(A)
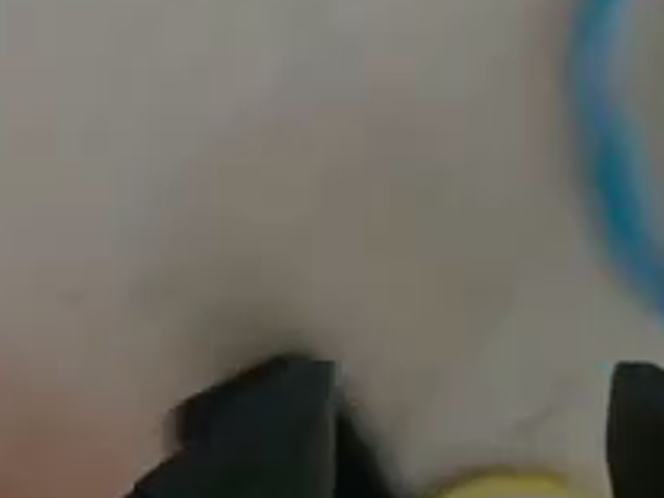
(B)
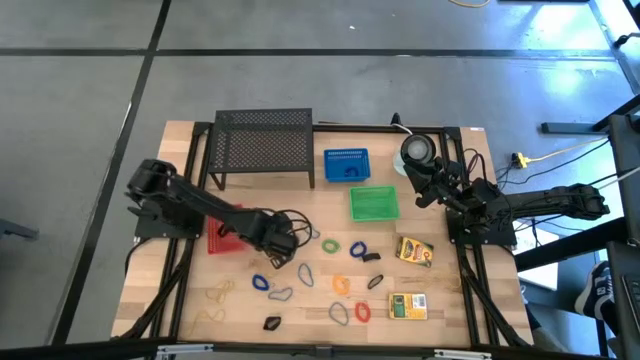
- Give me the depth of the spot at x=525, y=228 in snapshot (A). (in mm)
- 147 millimetres
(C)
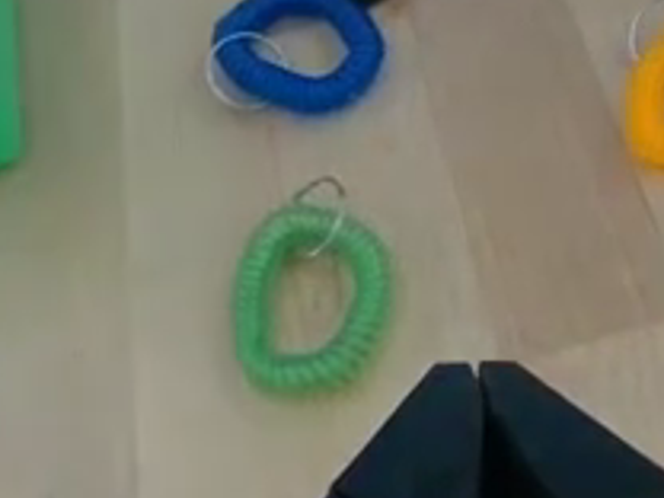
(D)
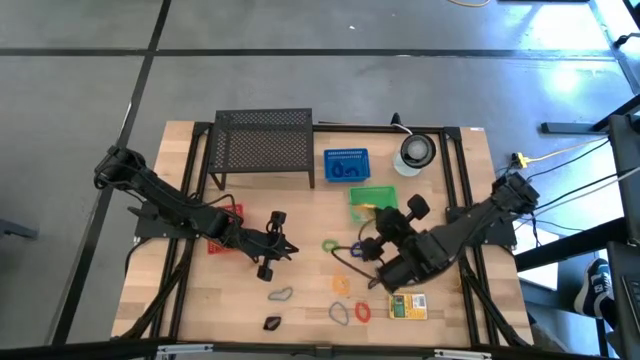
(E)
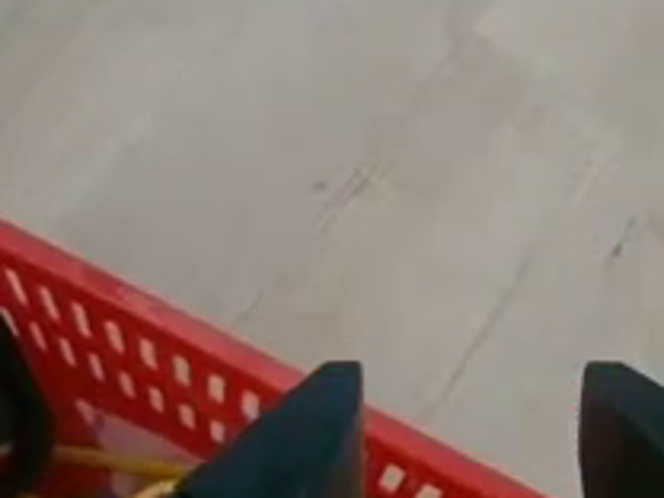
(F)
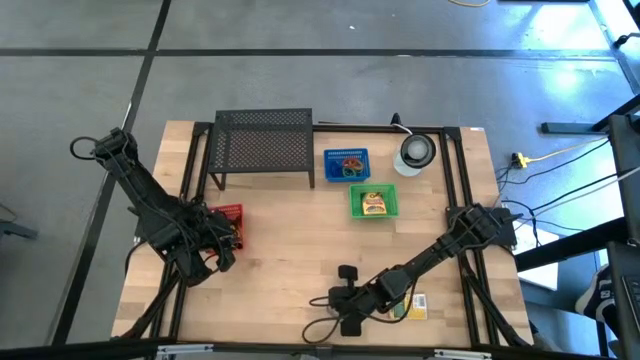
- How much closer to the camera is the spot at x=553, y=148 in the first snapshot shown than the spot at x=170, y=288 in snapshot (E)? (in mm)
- 93 millimetres
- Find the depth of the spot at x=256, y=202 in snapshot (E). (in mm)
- 244 millimetres
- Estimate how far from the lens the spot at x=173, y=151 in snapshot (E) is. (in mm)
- 248 millimetres
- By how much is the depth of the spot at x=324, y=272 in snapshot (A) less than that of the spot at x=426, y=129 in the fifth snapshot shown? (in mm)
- 98 millimetres
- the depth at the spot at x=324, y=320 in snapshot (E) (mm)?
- 235 millimetres
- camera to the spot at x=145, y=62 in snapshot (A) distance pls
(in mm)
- 151 millimetres
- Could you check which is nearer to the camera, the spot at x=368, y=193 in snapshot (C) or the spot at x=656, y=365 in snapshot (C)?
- the spot at x=656, y=365 in snapshot (C)
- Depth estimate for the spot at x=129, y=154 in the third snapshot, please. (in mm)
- 319 millimetres
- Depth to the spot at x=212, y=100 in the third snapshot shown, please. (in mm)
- 321 millimetres
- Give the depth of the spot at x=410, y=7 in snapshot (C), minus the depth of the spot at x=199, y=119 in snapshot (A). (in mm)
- 168 millimetres
